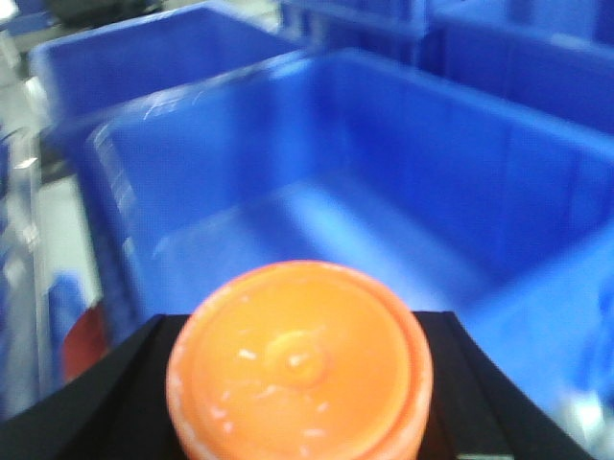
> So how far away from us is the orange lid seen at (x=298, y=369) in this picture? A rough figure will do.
8 centimetres
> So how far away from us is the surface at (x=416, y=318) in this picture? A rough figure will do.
10 centimetres
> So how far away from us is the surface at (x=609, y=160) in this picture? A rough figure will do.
33 centimetres
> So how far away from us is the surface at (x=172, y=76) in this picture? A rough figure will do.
88 centimetres
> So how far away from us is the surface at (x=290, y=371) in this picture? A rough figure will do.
8 centimetres
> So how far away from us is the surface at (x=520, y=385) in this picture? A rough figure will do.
29 centimetres
